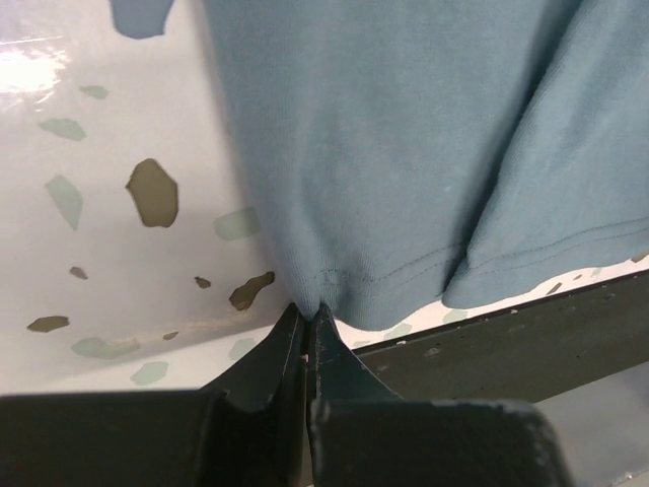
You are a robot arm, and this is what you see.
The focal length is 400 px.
Relative to the camera, the point at (472, 201) sits at a depth of 6 in.
From where the picture was taken, the point at (389, 265) is about 6 in away.
In the real scene, the point at (472, 201) and the point at (412, 38) are separated by 3 in, point to point.
From the lens, the point at (152, 283) is about 5 in away.
From where the picture was taken, the point at (517, 106) is about 5 in away.
From where the picture was taken, the point at (412, 38) is about 4 in away.
Comparing the point at (608, 289) with the point at (390, 42), the nearer to the camera is the point at (390, 42).
